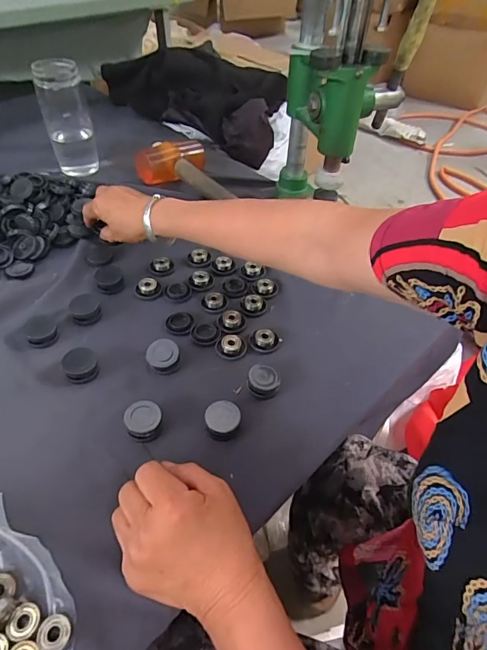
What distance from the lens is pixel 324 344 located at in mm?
479

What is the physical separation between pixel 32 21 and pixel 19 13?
26mm

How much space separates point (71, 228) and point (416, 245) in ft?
1.575

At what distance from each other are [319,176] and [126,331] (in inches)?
12.37

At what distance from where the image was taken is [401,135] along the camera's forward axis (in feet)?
6.847

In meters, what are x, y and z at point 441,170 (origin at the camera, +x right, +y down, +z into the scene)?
(0.876, -0.683, 1.845)

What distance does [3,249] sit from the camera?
1.814 ft

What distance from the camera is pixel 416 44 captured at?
485mm

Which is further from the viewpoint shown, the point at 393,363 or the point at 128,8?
the point at 128,8

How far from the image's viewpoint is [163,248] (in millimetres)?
570

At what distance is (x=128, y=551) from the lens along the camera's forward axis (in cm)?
29.2

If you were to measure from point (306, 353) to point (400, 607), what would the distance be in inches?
9.56

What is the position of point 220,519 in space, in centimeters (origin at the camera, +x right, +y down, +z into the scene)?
(-1.6, 13.6, 29.7)

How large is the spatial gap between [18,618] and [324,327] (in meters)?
0.378

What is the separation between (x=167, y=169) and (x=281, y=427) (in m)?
0.478

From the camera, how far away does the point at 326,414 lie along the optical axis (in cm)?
41.9

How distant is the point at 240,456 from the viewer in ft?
1.258

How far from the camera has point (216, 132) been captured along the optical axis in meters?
0.801

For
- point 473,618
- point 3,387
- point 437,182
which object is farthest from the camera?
point 437,182

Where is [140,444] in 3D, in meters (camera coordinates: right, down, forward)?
(-0.093, 0.109, 0.386)

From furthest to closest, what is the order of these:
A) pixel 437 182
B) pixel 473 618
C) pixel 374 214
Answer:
pixel 437 182 > pixel 374 214 > pixel 473 618

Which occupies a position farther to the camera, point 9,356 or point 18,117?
point 18,117

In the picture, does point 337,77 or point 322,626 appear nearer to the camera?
point 337,77
